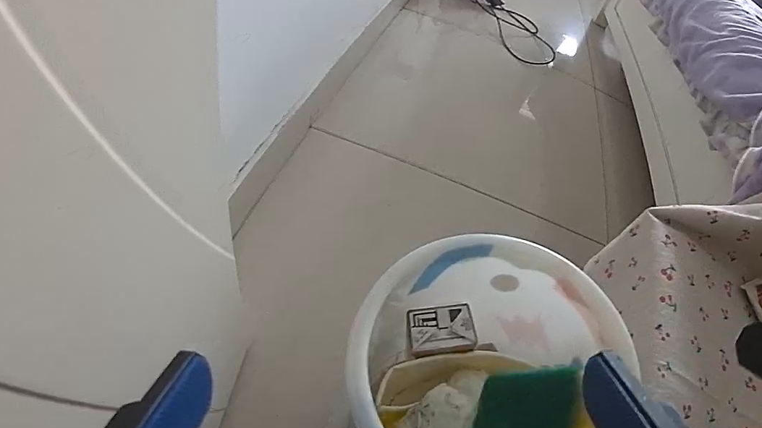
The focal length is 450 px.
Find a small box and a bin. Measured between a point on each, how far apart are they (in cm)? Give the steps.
Small box: at (442, 329), depth ≈ 32.0 cm
Bin: at (491, 378), depth ≈ 26.2 cm
Difference in the image plane ≈ 3.2 cm
Depth difference = 32.0 − 26.2 = 5.8 cm
Straight-line distance = √(difference in the image plane² + depth difference²) = √(3.2² + 5.8²) = 6.6 cm
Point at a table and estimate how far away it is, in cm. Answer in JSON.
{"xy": [705, 298], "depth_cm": 30.4}
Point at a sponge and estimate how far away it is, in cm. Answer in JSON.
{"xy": [527, 418], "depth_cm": 23.3}
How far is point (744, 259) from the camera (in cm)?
33.0
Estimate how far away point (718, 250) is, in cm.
34.2
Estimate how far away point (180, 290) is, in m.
0.247
